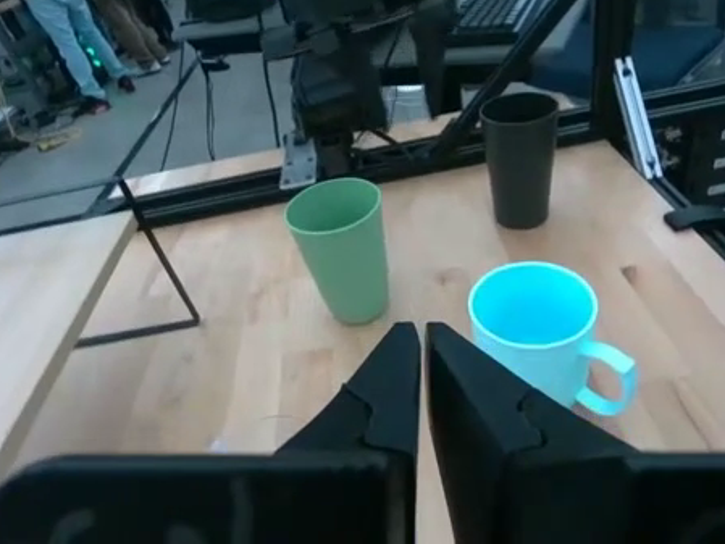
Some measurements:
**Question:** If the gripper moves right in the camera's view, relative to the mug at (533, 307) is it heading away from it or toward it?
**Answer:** Toward it.

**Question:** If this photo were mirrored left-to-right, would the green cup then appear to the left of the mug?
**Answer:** No.

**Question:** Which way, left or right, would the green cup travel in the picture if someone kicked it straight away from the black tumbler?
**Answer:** Left.

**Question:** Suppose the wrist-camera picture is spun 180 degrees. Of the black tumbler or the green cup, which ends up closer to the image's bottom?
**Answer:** The black tumbler.

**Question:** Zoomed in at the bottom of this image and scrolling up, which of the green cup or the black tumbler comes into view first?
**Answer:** The green cup.

